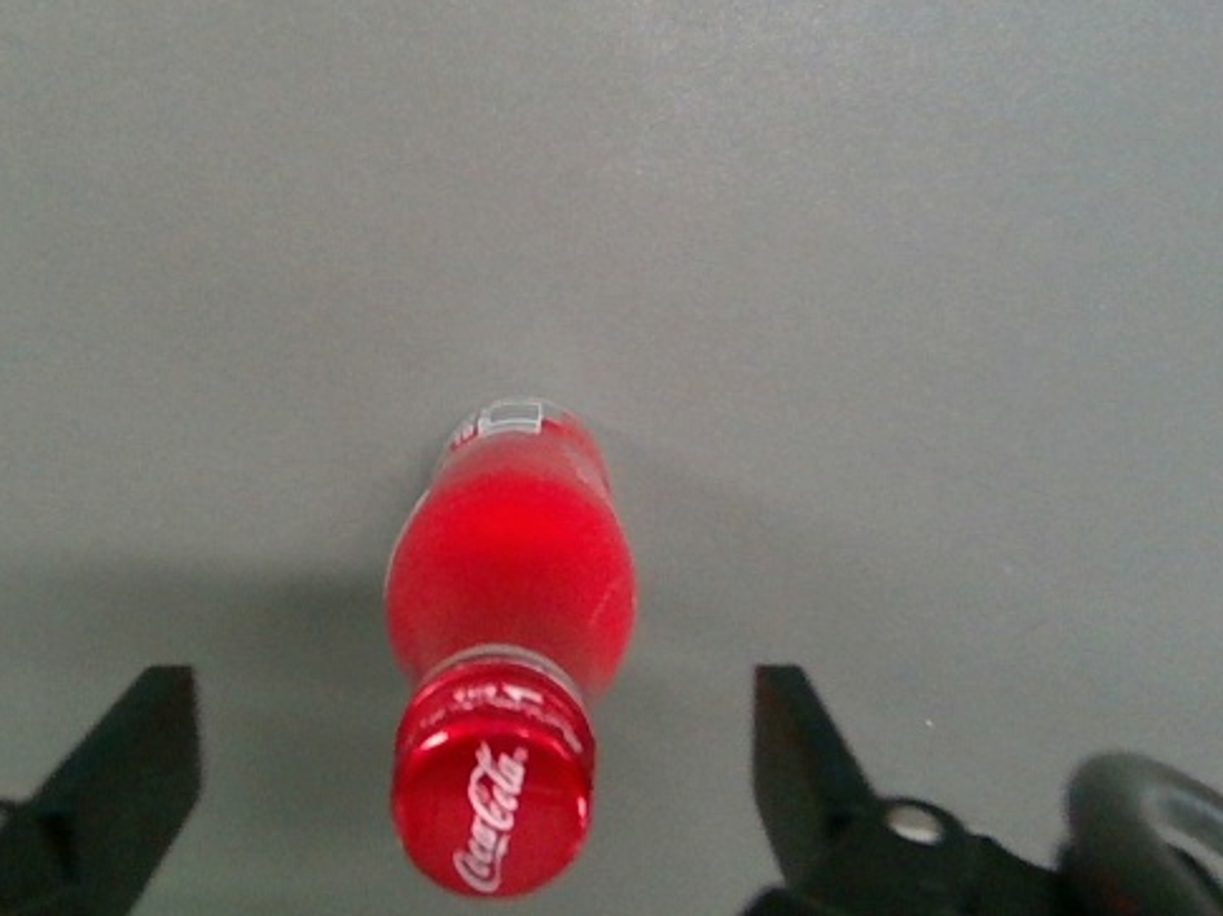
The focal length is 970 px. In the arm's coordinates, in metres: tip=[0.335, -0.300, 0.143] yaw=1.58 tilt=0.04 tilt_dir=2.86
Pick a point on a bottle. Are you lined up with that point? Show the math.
Bottle: pixel (509, 585)
Spot straight below the gripper: (463, 686)
Offset right in the image ≈ 0.008 m
Offset up in the image ≈ 0.014 m
Image right, in the arm's axes = (cos(yaw), sin(yaw)) = (cos(1.58), sin(1.58)) = (-0.009, 1.000)
Image up, in the arm's axes = (-sin(yaw), cos(yaw)) = (-1.000, -0.009)
Move = offset right * image right + offset up * image up = 0.008 * (-0.009, 1.000) + 0.014 * (-1.000, -0.009) = (-0.014, 0.008) m
Goal = tip + move = (0.335, -0.300) + (-0.014, 0.008) = (0.321, -0.292) m
Distance to move = sqrt((-0.014)^2 + 0.008^2) = 0.016 m
Lined up (within 0.02 m)? 0.016 < 0.02, so yes
